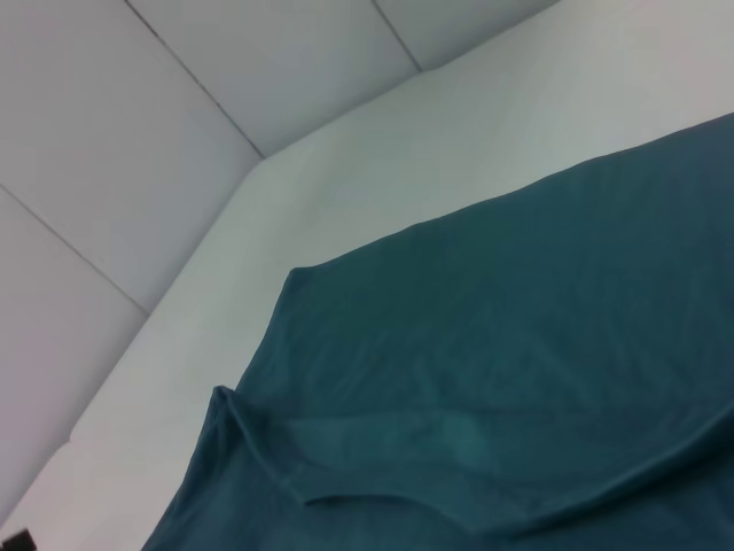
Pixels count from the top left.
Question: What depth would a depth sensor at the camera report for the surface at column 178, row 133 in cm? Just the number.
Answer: 115.9

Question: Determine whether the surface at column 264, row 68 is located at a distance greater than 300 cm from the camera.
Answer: no

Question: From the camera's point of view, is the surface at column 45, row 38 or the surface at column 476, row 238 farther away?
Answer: surface at column 45, row 38

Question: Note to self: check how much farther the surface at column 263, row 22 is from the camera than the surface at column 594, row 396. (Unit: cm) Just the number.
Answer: 65.3

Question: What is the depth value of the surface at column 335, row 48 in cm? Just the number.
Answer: 103.3

